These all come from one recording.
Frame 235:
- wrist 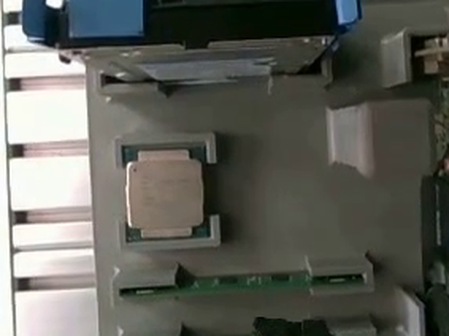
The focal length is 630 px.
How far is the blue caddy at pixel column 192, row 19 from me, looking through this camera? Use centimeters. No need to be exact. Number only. 22
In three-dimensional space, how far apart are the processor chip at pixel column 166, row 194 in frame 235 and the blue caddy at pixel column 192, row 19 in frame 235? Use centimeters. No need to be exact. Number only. 16
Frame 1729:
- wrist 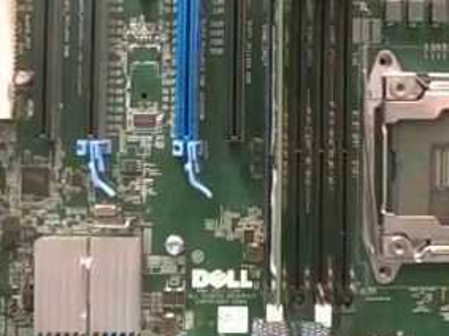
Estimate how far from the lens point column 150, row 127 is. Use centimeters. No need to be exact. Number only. 28
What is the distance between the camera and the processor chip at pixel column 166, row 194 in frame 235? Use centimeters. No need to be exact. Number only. 36
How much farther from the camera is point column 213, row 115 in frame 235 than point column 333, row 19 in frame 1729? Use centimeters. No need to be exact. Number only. 10
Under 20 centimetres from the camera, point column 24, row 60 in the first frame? nope
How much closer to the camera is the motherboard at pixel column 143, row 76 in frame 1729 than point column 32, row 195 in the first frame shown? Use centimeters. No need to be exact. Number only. 11
